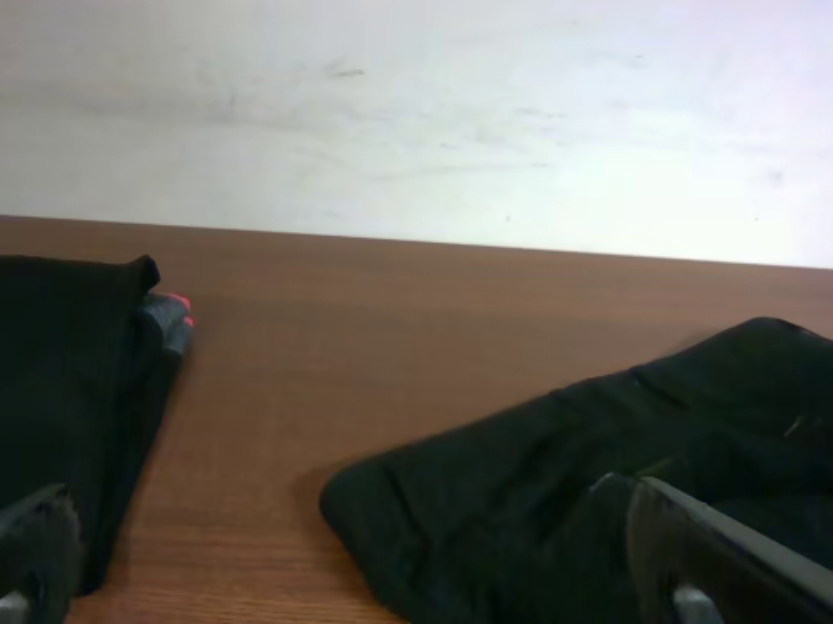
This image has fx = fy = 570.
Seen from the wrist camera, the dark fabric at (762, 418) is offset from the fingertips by 0.271 metres to the right.
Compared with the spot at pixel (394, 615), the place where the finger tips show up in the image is higher.
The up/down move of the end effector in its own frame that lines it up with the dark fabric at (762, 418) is 0.156 metres down.
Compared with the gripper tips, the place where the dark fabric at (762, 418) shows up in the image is higher.
